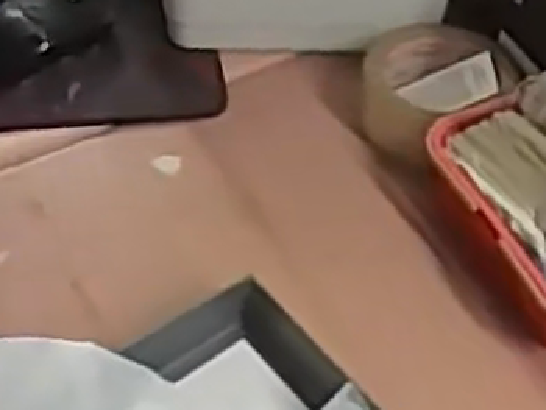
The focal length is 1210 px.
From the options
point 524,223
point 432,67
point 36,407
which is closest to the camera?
point 36,407

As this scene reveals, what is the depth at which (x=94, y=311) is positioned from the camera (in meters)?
0.736

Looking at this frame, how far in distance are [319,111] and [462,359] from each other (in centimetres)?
20.4

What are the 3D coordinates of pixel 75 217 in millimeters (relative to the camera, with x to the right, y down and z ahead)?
(-127, 8, 773)

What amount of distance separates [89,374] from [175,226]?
181mm

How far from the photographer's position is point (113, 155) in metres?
0.804

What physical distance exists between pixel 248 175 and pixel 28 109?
15.5 centimetres

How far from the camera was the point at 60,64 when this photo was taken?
0.829m

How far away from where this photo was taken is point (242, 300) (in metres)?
0.713

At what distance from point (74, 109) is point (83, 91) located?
20mm

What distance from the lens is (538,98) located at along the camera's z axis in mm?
755

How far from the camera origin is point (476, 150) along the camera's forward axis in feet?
2.508

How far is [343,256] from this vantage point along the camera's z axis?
774mm

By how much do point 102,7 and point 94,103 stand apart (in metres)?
0.075

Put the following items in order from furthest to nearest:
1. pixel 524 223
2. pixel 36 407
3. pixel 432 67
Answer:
pixel 432 67
pixel 524 223
pixel 36 407

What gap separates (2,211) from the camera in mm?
768

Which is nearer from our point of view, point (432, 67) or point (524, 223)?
point (524, 223)

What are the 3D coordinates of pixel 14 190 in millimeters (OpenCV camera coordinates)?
(-168, -9, 777)

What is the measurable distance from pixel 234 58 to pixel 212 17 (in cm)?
4.1

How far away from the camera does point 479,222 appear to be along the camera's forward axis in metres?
0.721

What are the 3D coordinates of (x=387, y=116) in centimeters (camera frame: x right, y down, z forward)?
(7.6, -6.0, 82.0)

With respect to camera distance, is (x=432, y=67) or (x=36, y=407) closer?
(x=36, y=407)
